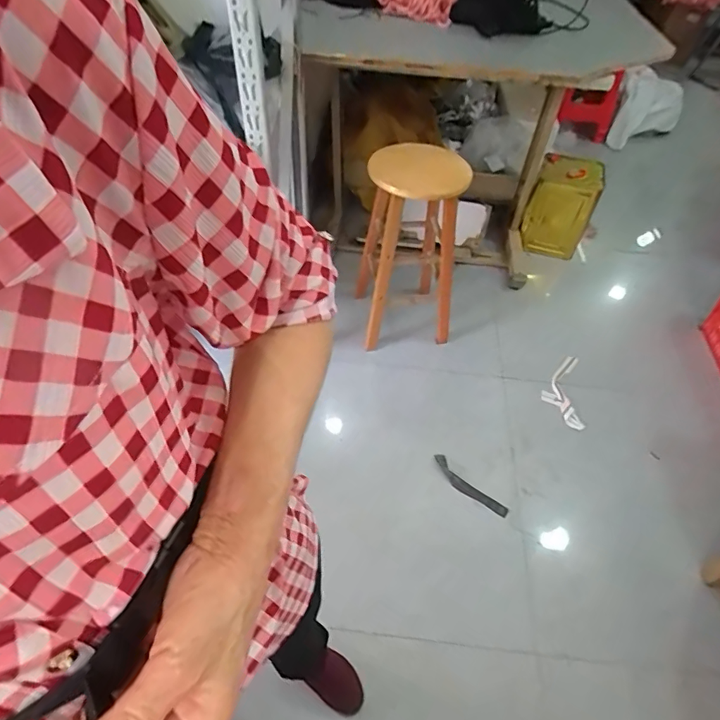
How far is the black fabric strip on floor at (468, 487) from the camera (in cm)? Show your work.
Opposite edges: (433, 457), (505, 517)
Physical span ≈ 25.7 cm
Apparent span = √((505 − 433)² + (517 − 457)²) = 94 px
Focal length ≈ 460 px
Distance = focal length × physical span ÷ apparent span = 460 × 25.7 ÷ 94 = 125.8 cm
